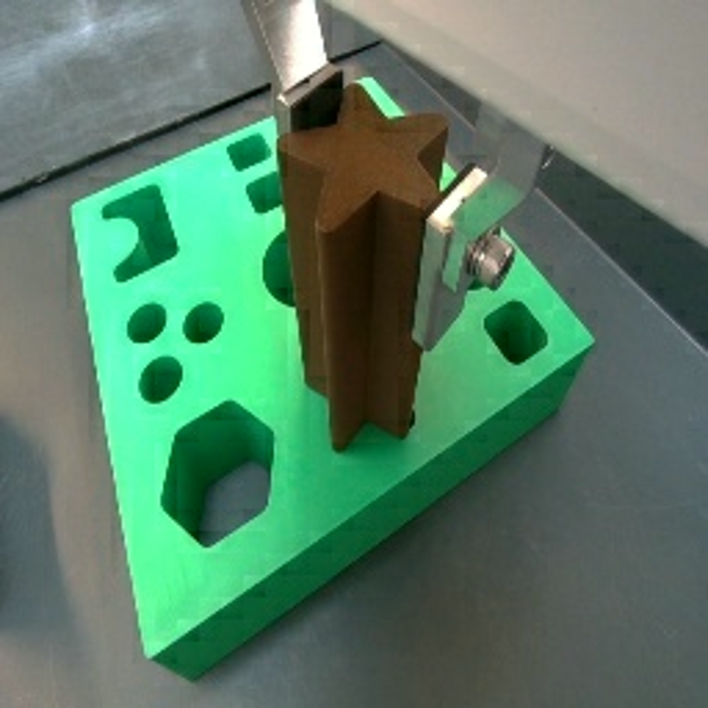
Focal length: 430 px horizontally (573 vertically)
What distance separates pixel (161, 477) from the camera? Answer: 19.1 centimeters.
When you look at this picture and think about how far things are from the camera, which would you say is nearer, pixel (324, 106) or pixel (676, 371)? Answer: Pixel (324, 106).
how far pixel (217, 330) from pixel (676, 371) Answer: 27.9 centimeters.
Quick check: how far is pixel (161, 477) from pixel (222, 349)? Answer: 5.6 centimeters.
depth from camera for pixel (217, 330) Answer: 24.8 centimeters.
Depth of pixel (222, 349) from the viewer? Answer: 22.2 centimeters.
